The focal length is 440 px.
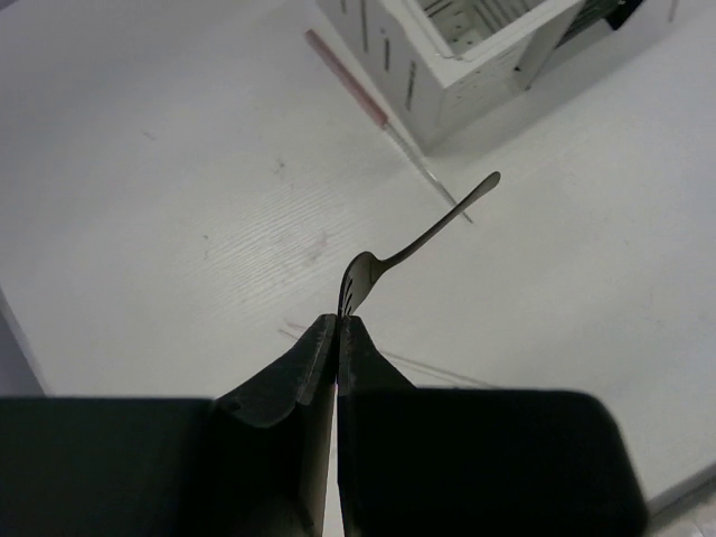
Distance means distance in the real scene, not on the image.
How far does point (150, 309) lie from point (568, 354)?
14.77 inches

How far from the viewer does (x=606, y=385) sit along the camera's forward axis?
1.220ft

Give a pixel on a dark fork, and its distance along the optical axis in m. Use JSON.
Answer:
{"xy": [420, 237], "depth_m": 0.389}

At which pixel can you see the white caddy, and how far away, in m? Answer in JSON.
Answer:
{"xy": [448, 67], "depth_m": 0.268}

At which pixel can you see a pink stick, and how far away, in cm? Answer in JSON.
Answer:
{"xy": [358, 95], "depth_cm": 40.3}

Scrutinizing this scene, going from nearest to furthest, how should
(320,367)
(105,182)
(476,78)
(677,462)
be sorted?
(320,367) < (476,78) < (677,462) < (105,182)

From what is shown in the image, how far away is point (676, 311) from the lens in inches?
14.67

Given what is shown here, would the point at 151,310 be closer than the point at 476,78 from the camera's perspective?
No

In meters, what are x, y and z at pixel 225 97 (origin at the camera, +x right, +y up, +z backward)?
(-0.121, 0.167, -0.410)

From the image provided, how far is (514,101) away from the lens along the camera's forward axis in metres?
0.394

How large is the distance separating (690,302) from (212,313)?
0.420m

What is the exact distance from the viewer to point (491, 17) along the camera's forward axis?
0.344 meters

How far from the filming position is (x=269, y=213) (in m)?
0.400

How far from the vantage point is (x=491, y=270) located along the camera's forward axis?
0.385 metres

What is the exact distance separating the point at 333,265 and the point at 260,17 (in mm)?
249

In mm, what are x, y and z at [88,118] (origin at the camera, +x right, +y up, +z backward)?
(-255, 151, -417)

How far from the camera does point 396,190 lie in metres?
0.395

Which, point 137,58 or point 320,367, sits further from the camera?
point 137,58

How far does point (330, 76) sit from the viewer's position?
15.98 inches

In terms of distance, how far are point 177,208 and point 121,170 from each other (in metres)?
0.068
